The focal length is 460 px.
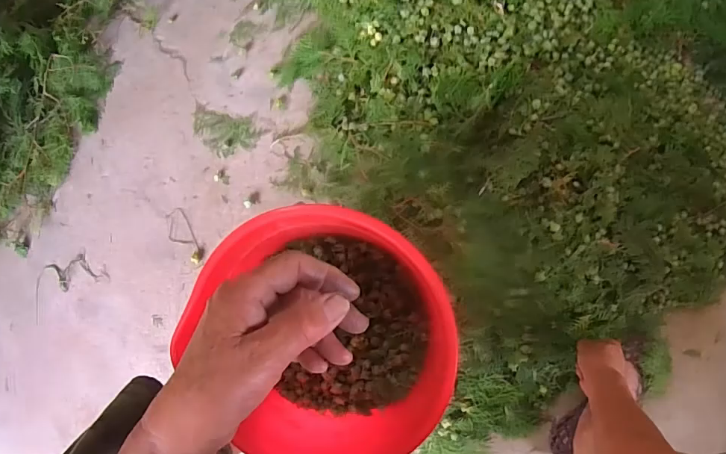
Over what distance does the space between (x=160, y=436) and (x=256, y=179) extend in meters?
0.541

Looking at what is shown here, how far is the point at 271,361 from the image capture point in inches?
9.01

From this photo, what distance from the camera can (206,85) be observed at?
0.739 metres

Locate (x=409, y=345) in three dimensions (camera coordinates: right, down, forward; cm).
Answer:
(5.6, 14.7, 55.5)

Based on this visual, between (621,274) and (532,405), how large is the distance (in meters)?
0.248

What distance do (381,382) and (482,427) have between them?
20.6 cm

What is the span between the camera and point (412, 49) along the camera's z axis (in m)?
0.661

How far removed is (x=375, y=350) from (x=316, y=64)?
0.452 meters

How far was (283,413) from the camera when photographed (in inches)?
21.47

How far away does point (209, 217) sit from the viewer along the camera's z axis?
2.342ft

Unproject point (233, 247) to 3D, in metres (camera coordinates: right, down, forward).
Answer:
(-0.129, 0.017, 0.440)

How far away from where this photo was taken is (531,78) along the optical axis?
647 millimetres

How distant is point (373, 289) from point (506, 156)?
262 millimetres

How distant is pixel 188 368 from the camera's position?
0.697 ft

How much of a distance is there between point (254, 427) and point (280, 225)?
25.3cm

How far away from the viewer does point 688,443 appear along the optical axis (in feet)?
2.014

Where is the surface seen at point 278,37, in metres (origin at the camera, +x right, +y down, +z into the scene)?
(-0.158, -0.318, 0.728)

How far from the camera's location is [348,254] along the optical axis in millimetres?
548
